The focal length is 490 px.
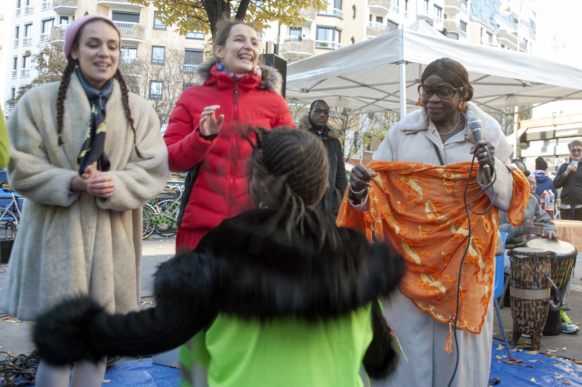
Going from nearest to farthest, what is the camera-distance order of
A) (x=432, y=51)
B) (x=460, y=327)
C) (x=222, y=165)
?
(x=222, y=165)
(x=460, y=327)
(x=432, y=51)

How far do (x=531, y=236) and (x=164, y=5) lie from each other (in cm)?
572

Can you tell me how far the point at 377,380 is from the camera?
1.56 m

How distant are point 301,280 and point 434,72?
2.03 metres

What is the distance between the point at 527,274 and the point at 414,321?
220 centimetres

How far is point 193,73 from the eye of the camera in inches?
111

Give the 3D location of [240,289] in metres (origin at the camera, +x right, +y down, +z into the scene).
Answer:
(-0.12, 0.22, 1.14)

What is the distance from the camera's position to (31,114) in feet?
6.97

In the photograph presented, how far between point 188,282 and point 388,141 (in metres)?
2.15

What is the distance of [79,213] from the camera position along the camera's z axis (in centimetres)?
217

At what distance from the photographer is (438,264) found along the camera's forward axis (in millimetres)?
2766

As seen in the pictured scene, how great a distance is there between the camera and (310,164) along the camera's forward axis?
124cm

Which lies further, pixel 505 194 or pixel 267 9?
pixel 267 9

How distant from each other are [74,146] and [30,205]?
1.06 ft

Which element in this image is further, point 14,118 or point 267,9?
point 267,9

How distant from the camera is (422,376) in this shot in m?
2.72

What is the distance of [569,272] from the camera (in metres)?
4.88

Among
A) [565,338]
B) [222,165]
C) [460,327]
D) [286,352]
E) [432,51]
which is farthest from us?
[432,51]

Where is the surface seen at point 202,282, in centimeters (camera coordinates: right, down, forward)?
(-20, 20, 113)

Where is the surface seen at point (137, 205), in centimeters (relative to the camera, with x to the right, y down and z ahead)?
(-72, 6, 229)

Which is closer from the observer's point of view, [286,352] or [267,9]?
[286,352]

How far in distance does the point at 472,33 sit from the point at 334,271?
6507cm

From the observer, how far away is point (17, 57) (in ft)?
146
